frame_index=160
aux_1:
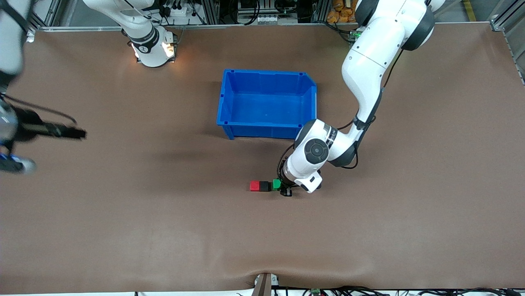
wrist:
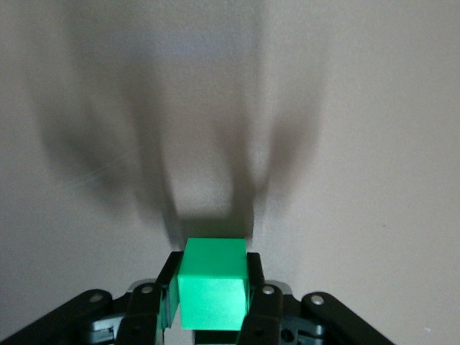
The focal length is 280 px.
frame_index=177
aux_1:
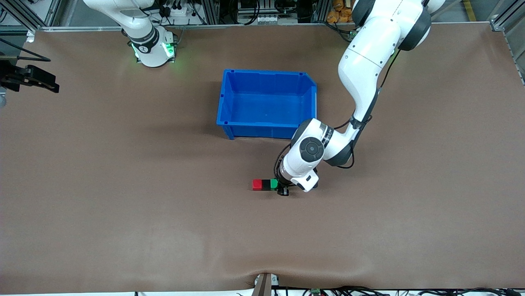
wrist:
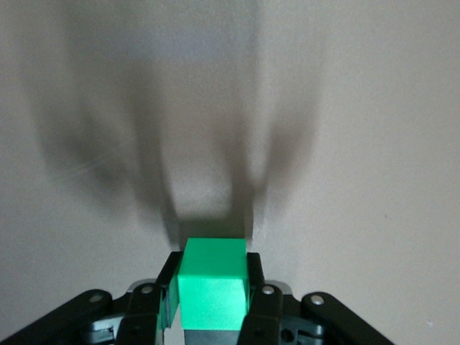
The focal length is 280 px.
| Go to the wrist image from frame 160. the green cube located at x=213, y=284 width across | 3.3 centimetres |
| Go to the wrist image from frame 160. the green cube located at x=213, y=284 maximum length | 4.8 centimetres |
